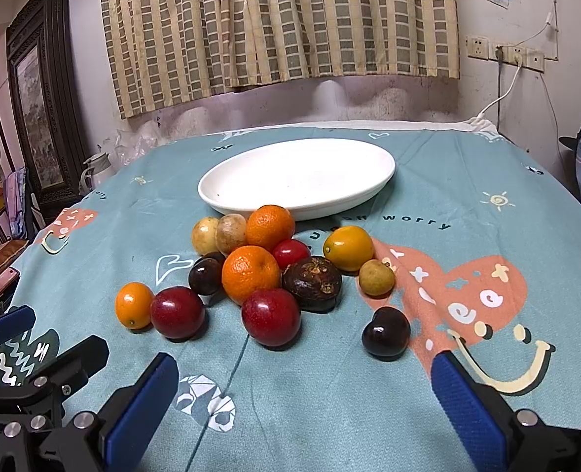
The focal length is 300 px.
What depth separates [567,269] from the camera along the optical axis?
18.5 centimetres

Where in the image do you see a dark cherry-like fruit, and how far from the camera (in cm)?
(386, 332), 16.8 cm

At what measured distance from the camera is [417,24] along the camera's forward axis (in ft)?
2.521

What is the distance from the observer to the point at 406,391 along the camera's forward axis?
0.148 meters

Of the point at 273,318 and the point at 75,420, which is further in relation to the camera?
the point at 273,318

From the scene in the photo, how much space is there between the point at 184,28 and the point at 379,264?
1220 mm

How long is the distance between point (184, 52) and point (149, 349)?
1.262 meters

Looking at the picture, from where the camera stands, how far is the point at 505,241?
0.235 m

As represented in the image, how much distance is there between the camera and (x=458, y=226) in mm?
273

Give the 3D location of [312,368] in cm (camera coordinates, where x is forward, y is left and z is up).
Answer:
(17.5, -1.3, -8.2)

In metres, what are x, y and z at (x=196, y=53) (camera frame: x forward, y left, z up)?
(0.974, 0.367, 0.711)

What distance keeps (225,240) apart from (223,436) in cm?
17.3

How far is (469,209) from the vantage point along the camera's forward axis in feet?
0.955

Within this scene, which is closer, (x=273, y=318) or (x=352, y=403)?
(x=352, y=403)

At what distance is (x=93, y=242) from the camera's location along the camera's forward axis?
1.242ft

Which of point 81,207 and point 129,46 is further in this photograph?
point 129,46

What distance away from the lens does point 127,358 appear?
198mm

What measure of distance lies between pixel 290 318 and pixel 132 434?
0.133 m
